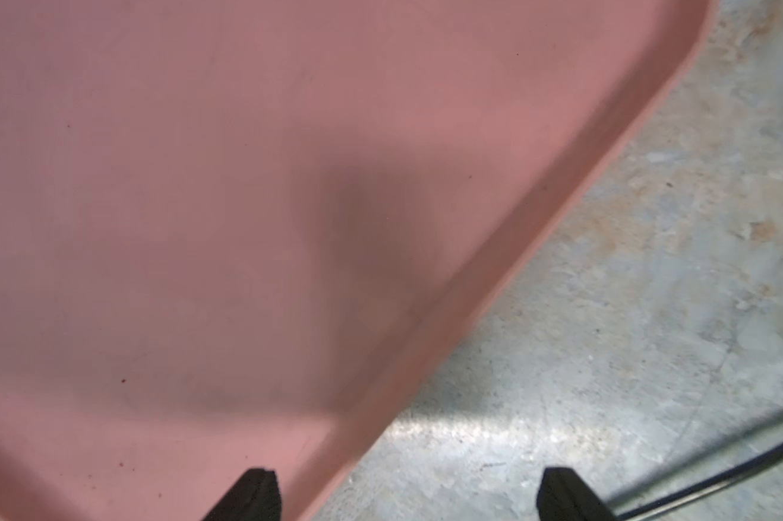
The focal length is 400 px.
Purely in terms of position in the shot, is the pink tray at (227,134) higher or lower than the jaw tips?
higher
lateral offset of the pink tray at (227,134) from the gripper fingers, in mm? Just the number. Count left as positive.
56
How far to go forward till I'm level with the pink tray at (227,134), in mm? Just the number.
63
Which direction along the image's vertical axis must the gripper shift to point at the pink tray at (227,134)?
up
